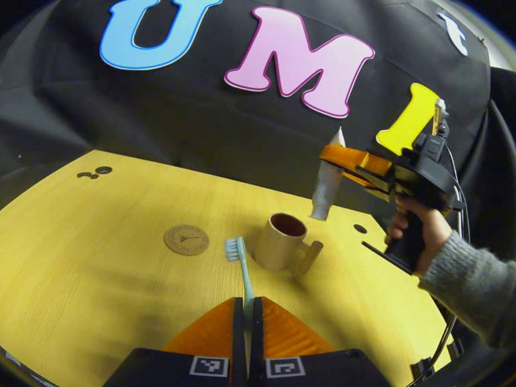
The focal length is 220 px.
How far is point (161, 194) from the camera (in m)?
0.537
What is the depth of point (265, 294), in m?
0.356
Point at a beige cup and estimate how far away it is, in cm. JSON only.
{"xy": [281, 241], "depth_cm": 37.6}
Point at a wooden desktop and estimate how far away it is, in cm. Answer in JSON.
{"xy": [75, 268], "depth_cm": 26.1}
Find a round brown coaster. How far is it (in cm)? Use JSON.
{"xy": [187, 239], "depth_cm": 42.3}
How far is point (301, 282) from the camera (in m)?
0.405
